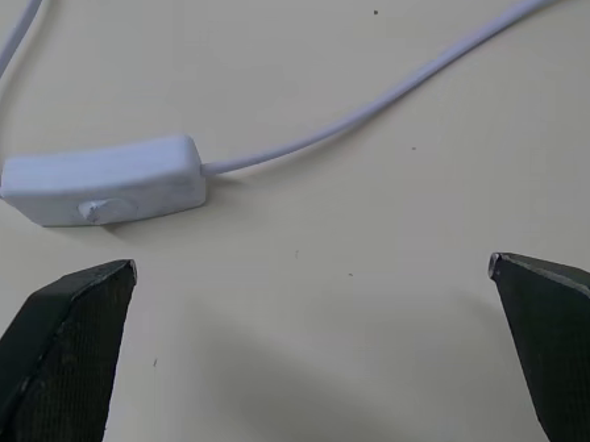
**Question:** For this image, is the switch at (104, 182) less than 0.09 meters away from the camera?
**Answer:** no

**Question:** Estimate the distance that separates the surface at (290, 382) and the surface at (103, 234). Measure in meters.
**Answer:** The 3D distance between the surface at (290, 382) and the surface at (103, 234) comes to 0.076 meters.

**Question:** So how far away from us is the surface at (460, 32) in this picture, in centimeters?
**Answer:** The distance from the camera to the surface at (460, 32) is 19.4 centimeters.

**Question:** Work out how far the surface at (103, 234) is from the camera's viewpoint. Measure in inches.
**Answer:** The surface at (103, 234) lies at roughly 6.4 inches from the camera.

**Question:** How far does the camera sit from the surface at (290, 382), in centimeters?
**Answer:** The z-distance from the camera to the surface at (290, 382) is 13.0 centimeters.

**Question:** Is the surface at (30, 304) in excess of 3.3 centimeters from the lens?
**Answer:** yes

